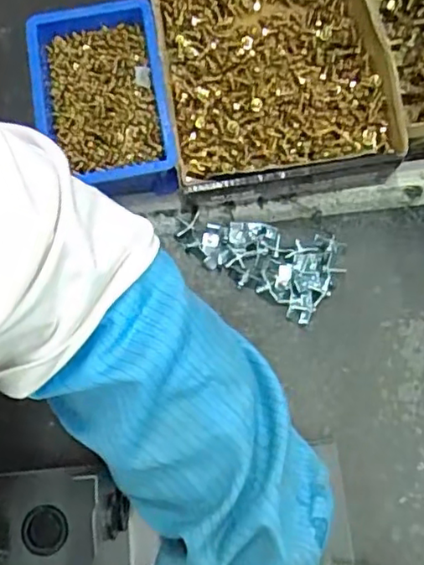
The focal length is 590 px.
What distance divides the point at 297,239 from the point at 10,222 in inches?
10.49

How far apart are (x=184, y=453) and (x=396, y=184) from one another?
278 millimetres

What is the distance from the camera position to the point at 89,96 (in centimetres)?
44.4

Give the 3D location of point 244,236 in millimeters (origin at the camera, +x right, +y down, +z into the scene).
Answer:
(24, -34, 444)

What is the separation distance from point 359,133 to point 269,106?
0.073m

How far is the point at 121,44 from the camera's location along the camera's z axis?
44.4 cm

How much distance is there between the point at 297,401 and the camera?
0.432 metres

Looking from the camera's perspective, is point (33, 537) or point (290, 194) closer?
point (33, 537)

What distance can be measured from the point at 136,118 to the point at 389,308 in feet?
0.767

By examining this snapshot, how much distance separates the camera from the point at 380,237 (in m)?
0.461

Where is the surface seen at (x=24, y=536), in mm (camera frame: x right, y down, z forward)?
(-122, 165, 396)

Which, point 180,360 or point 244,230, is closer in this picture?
point 180,360

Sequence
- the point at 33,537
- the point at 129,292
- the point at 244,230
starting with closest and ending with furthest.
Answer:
the point at 129,292, the point at 33,537, the point at 244,230

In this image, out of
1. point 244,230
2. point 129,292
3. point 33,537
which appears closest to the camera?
point 129,292

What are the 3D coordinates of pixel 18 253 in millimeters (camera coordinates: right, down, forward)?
(-77, -12, 235)

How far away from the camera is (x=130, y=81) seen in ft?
1.444

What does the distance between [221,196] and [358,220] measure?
0.362 feet

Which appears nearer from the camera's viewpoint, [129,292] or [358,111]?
[129,292]

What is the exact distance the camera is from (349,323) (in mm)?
443

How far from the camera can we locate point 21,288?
0.800 feet

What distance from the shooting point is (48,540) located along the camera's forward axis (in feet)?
1.303

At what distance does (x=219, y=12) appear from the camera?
47.0 centimetres

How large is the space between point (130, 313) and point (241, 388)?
0.073 m
